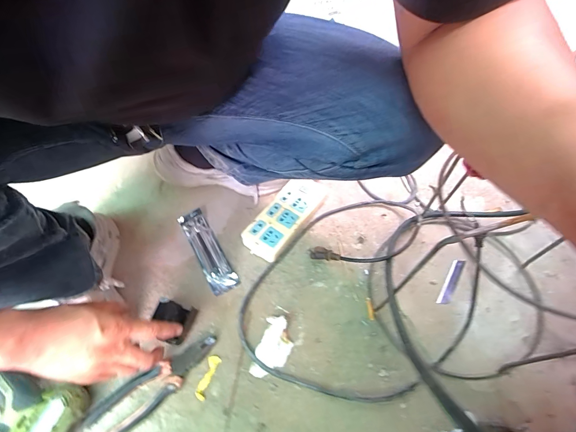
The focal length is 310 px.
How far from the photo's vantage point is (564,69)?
18.2 centimetres

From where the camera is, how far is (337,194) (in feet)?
2.13

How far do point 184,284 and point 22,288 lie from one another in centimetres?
25.2

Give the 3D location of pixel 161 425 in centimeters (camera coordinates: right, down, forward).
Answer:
(-17.8, 29.4, 43.0)

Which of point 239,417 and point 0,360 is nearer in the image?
point 0,360

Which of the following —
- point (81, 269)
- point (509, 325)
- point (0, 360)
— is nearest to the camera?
point (0, 360)

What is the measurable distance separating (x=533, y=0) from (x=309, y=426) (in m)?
0.52

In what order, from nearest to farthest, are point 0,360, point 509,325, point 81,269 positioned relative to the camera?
point 0,360 < point 81,269 < point 509,325

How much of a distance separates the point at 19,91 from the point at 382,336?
20.58 inches

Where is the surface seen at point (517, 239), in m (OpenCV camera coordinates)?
(0.436, 0.043, 0.580)

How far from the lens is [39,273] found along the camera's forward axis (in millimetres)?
340

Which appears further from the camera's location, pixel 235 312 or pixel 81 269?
pixel 235 312

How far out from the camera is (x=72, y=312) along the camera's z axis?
35.3 cm

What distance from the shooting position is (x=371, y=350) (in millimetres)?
488

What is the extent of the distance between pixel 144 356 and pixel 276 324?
0.635ft

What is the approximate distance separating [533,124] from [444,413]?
0.44 m

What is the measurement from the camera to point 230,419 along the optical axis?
1.435ft

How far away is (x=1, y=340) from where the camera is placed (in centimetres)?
30.4

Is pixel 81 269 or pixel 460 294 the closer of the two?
pixel 81 269

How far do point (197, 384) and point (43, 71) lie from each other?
1.446 ft

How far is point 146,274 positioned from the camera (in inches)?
21.60

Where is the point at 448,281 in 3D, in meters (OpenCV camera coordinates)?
(0.287, 0.117, 0.545)

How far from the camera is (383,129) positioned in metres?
0.32
